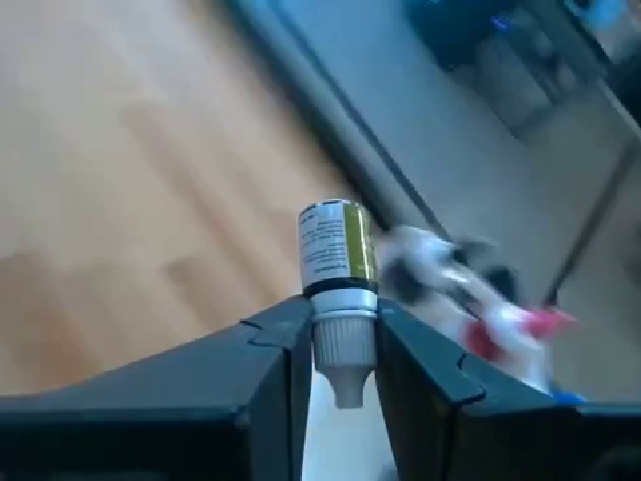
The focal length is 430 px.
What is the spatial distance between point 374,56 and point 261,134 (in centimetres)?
203.7

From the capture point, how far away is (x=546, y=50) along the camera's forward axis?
2620mm

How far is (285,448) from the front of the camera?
2.39 inches

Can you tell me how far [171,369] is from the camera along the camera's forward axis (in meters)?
0.061

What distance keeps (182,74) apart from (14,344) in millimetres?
228

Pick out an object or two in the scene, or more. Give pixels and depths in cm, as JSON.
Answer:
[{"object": "slim dropper bottle", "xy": [334, 254], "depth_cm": 10.3}]

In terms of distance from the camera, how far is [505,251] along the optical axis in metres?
2.101

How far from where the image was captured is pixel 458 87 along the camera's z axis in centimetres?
255.5

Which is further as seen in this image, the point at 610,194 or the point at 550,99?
the point at 610,194

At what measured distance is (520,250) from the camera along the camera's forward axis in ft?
7.169

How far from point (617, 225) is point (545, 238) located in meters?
1.034

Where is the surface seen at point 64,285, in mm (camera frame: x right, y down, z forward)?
(-138, 24, 228)

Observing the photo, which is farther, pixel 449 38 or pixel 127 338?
pixel 449 38

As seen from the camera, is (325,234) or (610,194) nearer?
(325,234)

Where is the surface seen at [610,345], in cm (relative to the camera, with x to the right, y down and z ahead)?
(151.7, 54.9, 230.2)

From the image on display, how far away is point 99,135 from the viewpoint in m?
0.275

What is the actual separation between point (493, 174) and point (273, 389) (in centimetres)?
250.9

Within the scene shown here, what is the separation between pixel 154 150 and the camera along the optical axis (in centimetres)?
29.4
